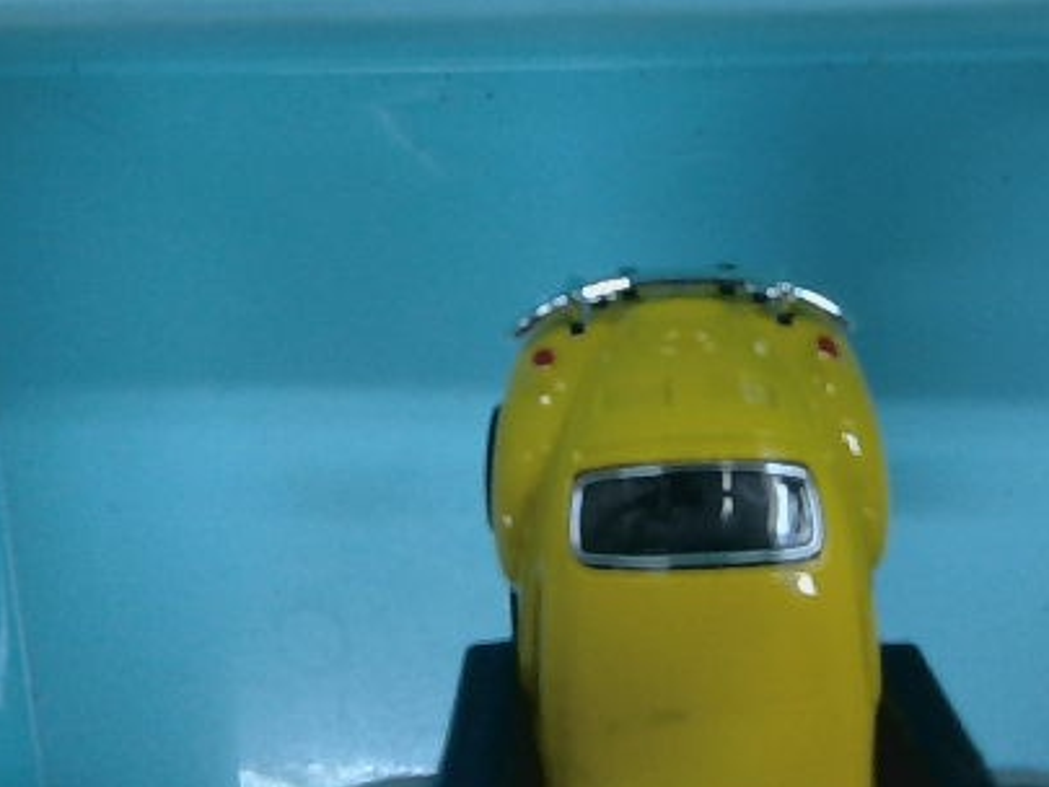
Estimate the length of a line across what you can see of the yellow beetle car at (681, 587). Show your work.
Actual span ≈ 4.0 cm
Edge pixels: (511, 587), (868, 587)
Apparent span = 868 − 511 = 357 px
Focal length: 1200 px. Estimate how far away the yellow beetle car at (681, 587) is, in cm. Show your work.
Depth = focal length × actual span ÷ apparent span = 1200 × 4.0 ÷ 357 = 13.4 cm
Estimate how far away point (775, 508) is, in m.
0.128
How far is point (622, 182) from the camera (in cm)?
20.4
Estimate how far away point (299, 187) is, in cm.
21.4
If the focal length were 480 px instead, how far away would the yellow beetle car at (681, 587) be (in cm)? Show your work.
Depth = focal length × actual span ÷ apparent span = 480 × 4.0 ÷ 357 = 5.4 cm
